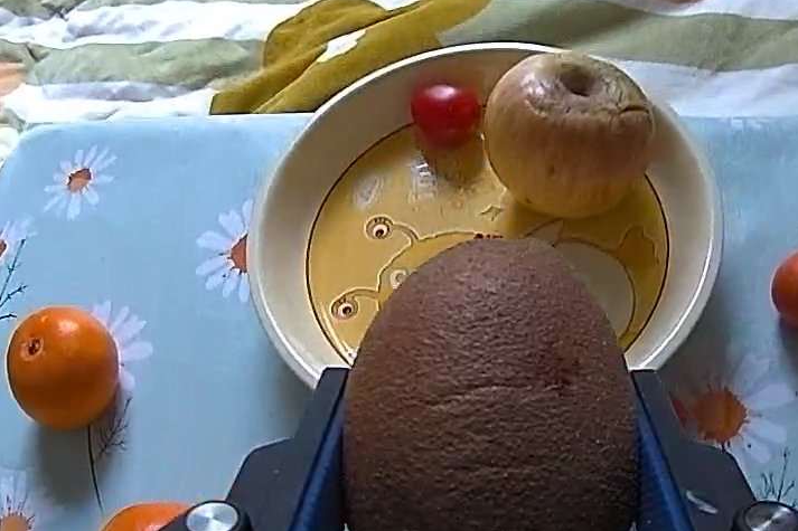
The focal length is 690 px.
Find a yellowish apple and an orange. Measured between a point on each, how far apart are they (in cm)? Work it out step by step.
Yellowish apple: at (570, 149), depth ≈ 26.0 cm
Orange: at (60, 367), depth ≈ 25.2 cm
Gap in the image plane ≈ 23.3 cm
Depth gap = 26.0 - 25.2 = 0.8 cm
Distance = sqrt(gap in the image plane^2 + depth gap^2) = sqrt(23.3^2 + 0.8^2) = 23.3 cm
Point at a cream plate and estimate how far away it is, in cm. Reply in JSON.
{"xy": [288, 225], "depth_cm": 30.5}
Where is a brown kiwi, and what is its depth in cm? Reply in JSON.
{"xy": [491, 432], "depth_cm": 9.1}
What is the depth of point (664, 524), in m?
0.08
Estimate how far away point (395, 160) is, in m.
0.34
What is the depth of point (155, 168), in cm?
36.7
